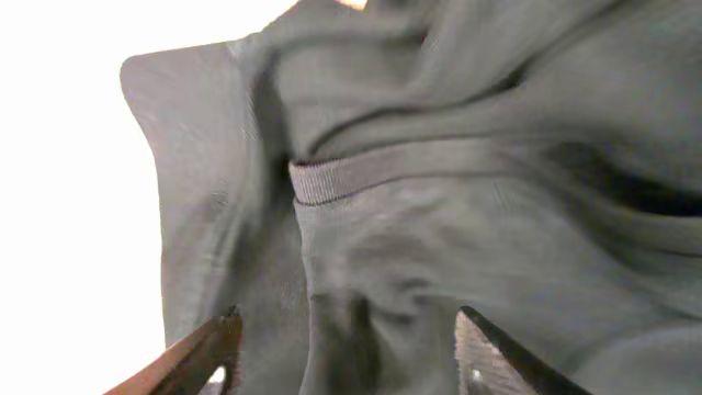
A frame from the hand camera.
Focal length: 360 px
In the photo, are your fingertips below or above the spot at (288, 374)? above
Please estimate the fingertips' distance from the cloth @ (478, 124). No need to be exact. approx 10 centimeters
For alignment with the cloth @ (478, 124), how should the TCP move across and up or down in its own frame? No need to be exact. right by 5 centimeters / up by 3 centimeters
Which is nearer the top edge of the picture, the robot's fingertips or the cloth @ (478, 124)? the cloth @ (478, 124)
